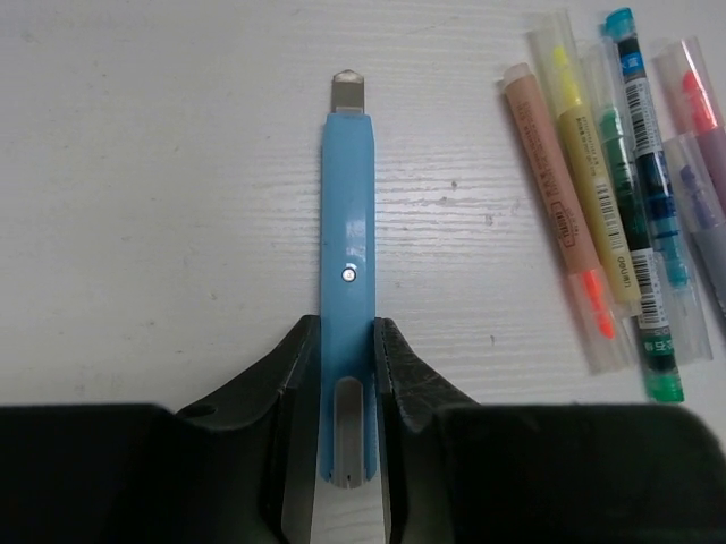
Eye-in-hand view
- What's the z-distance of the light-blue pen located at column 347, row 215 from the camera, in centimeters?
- 15.1 cm.
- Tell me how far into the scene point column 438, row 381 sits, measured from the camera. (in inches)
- 3.5 in.
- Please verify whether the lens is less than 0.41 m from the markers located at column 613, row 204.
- Yes.
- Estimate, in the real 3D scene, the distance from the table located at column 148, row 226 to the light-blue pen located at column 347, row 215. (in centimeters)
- 6.7 cm.
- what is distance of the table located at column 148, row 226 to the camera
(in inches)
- 5.8 in.
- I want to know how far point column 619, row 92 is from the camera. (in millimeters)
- 172 mm.
